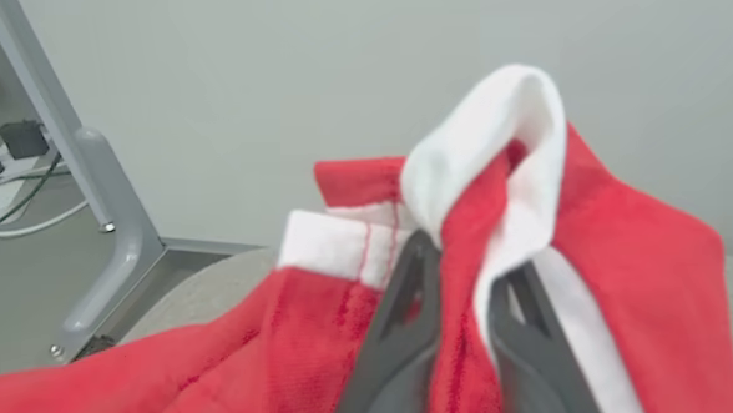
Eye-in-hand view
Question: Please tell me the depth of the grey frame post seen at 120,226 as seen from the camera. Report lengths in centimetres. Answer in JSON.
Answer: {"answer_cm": 83.6}

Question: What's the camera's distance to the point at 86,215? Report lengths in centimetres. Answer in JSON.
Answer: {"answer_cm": 108.0}

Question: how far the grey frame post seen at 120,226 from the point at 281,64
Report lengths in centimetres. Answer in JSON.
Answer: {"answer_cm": 36.1}

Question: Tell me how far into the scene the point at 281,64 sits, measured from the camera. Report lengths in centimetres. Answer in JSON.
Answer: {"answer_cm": 60.7}

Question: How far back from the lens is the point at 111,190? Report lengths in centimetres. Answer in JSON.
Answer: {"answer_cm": 80.1}

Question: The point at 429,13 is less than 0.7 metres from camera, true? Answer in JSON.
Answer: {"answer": true}

